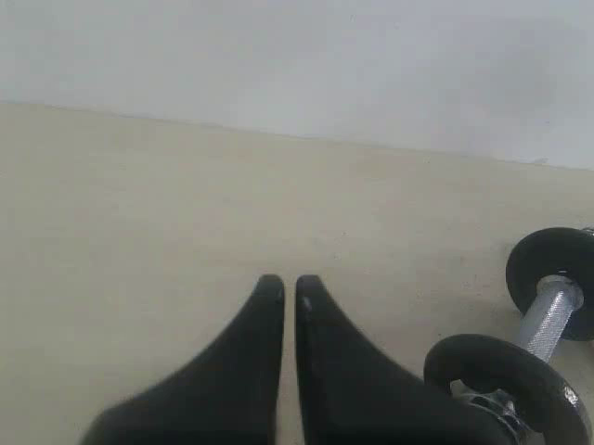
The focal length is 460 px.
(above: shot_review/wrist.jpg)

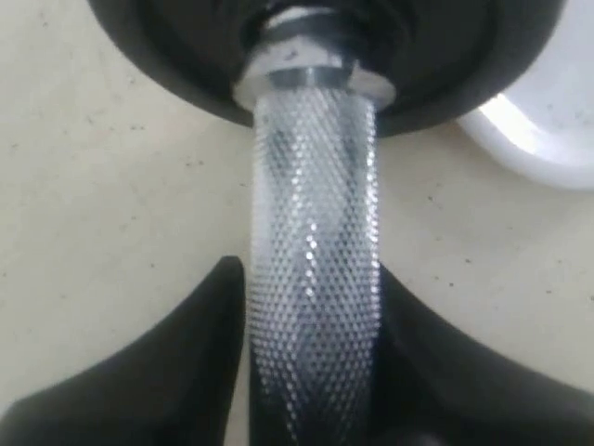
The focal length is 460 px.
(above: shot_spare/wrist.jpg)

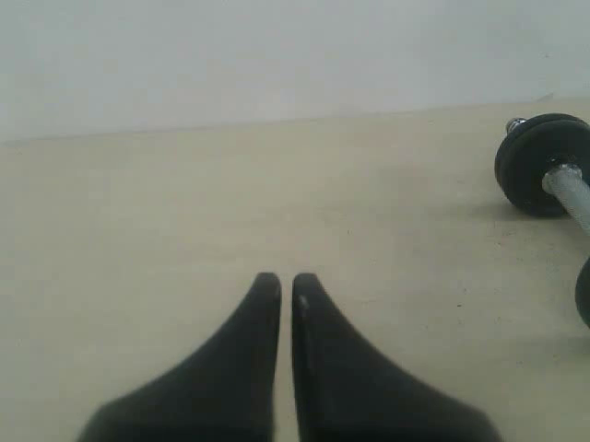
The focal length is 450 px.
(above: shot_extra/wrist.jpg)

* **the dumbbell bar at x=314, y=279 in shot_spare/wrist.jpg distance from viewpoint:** 8.4 cm
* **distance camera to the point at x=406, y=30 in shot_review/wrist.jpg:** 60.2 cm
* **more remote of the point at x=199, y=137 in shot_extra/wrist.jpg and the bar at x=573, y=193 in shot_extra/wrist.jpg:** the point at x=199, y=137 in shot_extra/wrist.jpg
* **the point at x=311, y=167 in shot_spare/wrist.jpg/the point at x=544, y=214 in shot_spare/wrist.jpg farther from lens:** the point at x=544, y=214 in shot_spare/wrist.jpg
